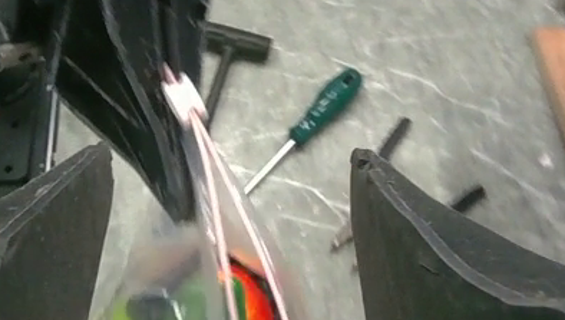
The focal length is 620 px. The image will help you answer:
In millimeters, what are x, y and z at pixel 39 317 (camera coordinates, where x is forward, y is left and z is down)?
(105, 41, 26)

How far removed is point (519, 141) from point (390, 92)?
124 mm

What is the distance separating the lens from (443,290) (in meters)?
0.082

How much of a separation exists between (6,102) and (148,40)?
0.356 metres

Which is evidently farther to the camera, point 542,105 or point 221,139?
point 542,105

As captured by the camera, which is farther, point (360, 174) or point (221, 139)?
point (221, 139)

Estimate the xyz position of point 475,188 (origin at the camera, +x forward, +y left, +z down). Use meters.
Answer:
(0.546, -0.164, 0.023)

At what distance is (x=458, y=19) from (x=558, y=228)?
0.723ft

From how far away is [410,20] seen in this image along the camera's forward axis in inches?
24.32

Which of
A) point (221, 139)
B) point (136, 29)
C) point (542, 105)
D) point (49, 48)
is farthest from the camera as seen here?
point (542, 105)

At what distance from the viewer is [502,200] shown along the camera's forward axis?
21.90 inches

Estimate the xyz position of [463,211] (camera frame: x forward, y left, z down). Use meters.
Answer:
(0.541, -0.152, 0.042)

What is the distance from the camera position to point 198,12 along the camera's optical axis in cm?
22.3

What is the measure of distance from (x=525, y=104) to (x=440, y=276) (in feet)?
1.834

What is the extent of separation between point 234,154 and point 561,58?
332mm

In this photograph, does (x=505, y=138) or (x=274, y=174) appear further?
(x=505, y=138)

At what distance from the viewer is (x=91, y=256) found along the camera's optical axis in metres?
0.137

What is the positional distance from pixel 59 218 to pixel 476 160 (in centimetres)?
50.2

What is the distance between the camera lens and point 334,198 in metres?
0.538

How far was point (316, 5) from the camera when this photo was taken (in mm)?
611

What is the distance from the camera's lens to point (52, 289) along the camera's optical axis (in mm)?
111

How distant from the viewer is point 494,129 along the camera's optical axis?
0.581 metres

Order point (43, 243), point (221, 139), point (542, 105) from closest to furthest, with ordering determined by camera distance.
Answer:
point (43, 243), point (221, 139), point (542, 105)
